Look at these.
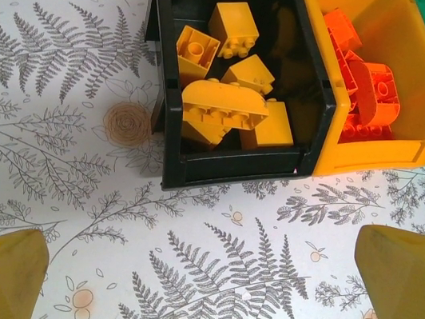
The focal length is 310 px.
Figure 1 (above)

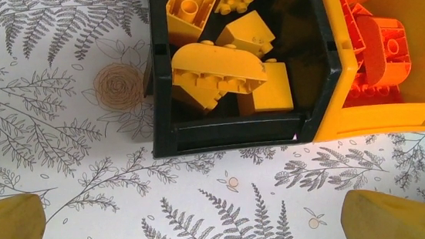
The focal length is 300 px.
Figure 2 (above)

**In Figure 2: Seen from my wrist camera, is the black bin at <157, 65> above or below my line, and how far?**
Up: 1.5 cm.

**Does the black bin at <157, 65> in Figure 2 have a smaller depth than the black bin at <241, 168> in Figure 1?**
Yes.

